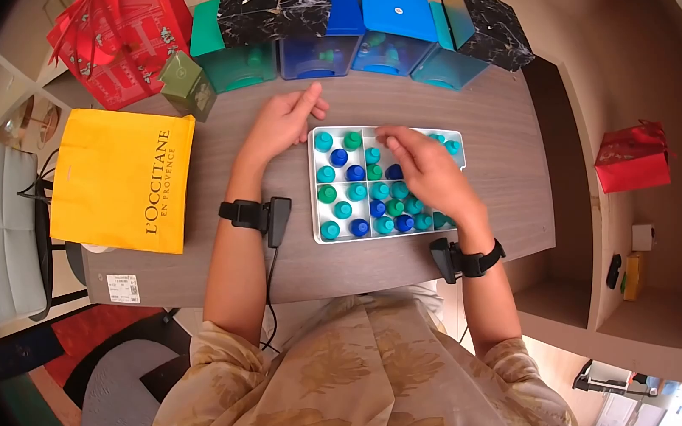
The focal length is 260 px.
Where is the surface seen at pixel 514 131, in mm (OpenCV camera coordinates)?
(393, -187, 475)

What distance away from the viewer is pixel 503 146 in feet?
1.53

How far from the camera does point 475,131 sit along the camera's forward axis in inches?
17.83

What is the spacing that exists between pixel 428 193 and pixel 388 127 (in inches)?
4.15

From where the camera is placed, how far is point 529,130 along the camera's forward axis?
1.588ft

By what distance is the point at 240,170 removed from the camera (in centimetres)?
32.6

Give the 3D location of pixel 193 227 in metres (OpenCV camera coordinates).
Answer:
(-0.229, 0.023, 0.356)

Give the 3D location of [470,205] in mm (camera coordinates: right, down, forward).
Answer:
(161, -9, 296)

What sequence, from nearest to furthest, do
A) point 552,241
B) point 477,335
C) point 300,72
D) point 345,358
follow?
1. point 345,358
2. point 477,335
3. point 300,72
4. point 552,241

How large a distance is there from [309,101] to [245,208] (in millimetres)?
166

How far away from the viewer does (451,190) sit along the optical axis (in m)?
0.29

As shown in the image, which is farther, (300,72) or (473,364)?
(300,72)

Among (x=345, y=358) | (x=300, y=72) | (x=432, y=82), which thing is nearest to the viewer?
(x=345, y=358)

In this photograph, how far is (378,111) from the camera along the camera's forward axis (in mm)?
421

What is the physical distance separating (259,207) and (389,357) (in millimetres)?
256

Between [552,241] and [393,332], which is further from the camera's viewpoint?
[552,241]

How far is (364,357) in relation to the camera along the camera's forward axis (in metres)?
0.28

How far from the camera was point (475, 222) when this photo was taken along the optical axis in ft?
0.97

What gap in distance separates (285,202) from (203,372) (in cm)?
24.4

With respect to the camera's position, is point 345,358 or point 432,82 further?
point 432,82

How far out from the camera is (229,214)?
1.046 ft

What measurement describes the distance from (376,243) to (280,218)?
154mm

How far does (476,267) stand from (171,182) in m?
0.42
